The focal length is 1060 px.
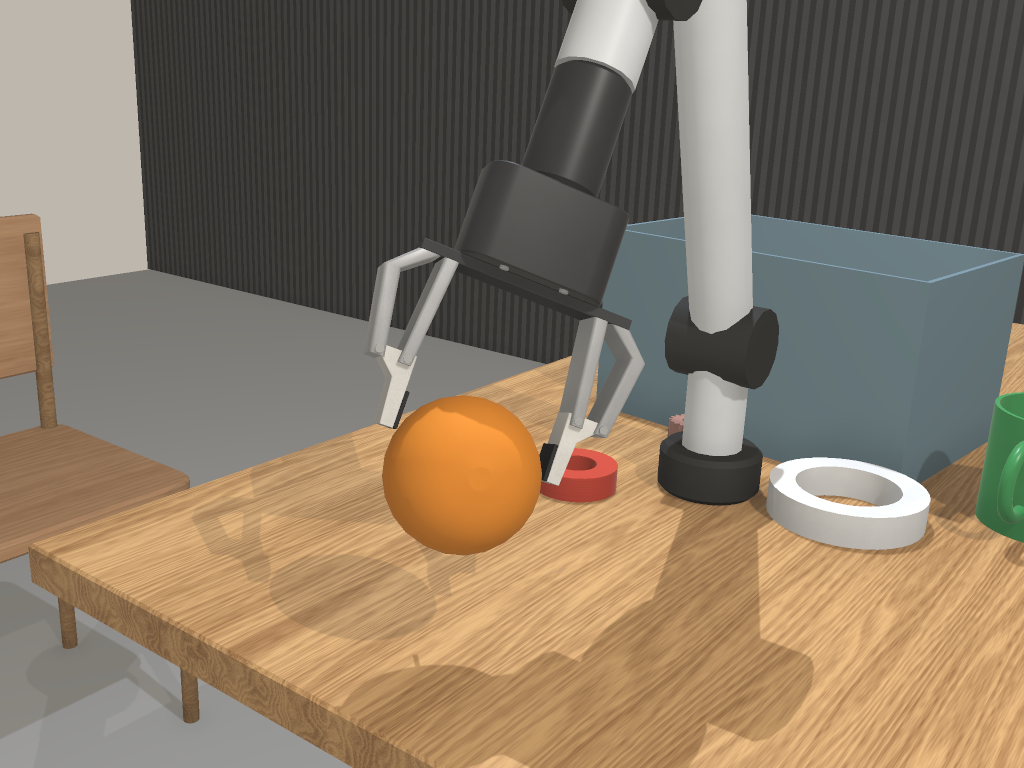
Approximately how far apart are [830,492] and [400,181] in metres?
3.759

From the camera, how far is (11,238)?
1.831 m

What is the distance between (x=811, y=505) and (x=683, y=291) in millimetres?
253

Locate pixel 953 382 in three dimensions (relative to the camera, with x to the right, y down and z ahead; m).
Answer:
(0.357, -0.001, 0.857)

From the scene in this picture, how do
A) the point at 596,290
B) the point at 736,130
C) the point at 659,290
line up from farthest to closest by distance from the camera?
the point at 659,290 → the point at 736,130 → the point at 596,290

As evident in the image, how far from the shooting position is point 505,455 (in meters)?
0.518

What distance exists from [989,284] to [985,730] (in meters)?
0.444

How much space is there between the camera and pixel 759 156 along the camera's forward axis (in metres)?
3.448

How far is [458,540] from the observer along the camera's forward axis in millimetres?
520

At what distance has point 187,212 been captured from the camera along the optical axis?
17.329 feet

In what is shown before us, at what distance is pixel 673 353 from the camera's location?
79.0cm

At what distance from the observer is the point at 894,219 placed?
3236 mm

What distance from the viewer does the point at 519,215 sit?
0.541 m

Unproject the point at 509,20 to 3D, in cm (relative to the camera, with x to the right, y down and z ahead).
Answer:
(-0.9, -134.0, 390.8)

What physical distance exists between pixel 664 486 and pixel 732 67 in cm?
31.4

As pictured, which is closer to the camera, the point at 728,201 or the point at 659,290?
the point at 728,201

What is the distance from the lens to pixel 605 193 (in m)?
3.823

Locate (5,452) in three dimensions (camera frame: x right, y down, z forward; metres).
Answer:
(-0.876, 0.118, 1.833)

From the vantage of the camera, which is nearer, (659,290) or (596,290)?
(596,290)

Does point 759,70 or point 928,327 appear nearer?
point 928,327

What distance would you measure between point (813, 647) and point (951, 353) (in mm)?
339

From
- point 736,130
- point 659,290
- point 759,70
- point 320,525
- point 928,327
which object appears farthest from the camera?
point 759,70

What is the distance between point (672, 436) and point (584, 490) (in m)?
0.094
